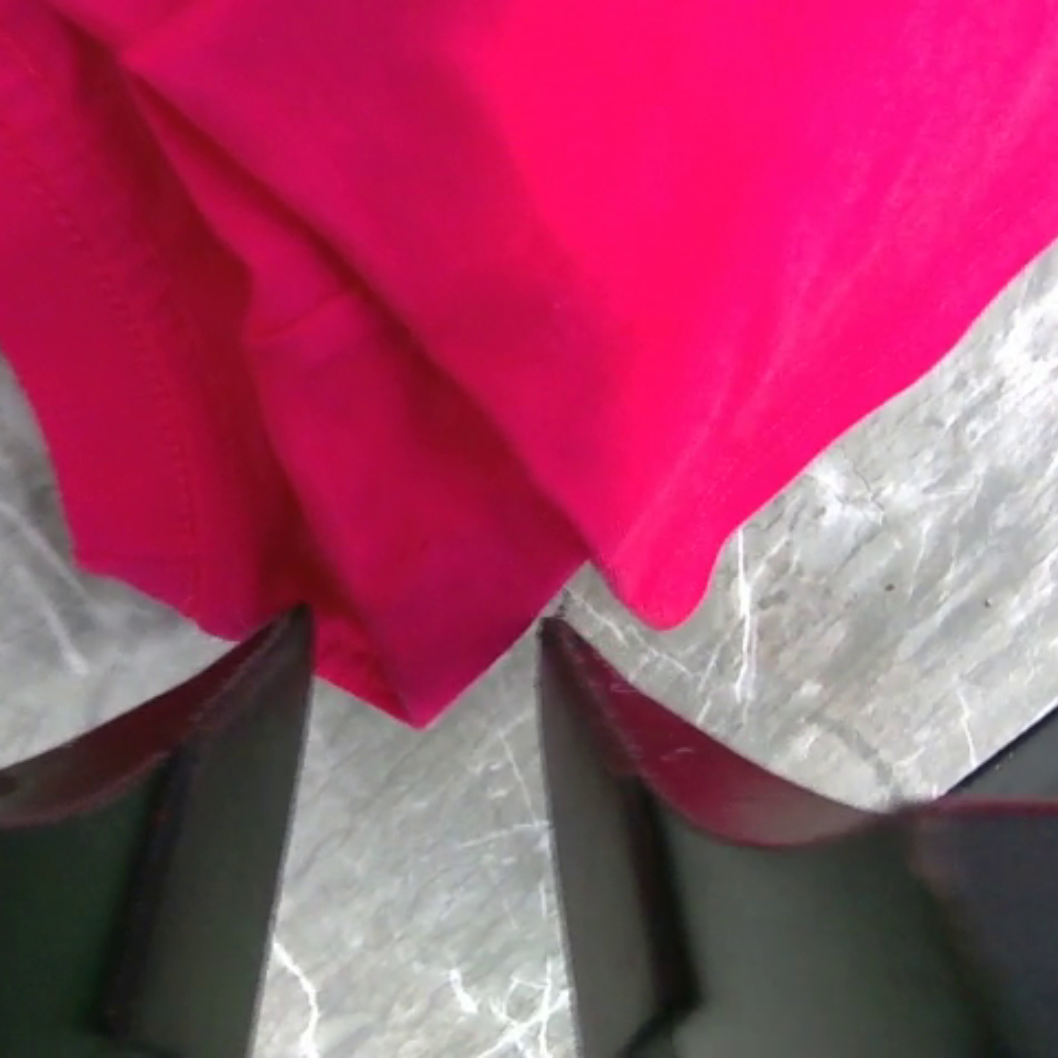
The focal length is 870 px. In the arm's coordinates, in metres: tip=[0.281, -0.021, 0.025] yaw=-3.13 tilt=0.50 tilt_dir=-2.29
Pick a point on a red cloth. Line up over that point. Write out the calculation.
Red cloth: at (527, 265)
Going straight down, the gripper lands at: (417, 626)
Offset right in the picture ~ 0.017 m
Offset up in the picture ~ 0.063 m
Picture right, in the arm's axes = (cos(yaw), sin(yaw)) = (cos(-3.13), sin(-3.13)) = (-1.000, -0.012)
Picture up, in the arm's axes = (-sin(yaw), cos(yaw)) = (0.012, -1.000)
Move = offset right * picture right + offset up * picture up = 0.017 * (-1.000, -0.012) + 0.063 * (0.012, -1.000) = (-0.016, -0.063) m
New position = tip + move = (0.281, -0.021) + (-0.016, -0.063) = (0.265, -0.084) m
Distance to move = sqrt((-0.016)**2 + (-0.063)**2) = 0.065 m
Lined up already (within 0.02 m)? 0.065 >= 0.02, so no
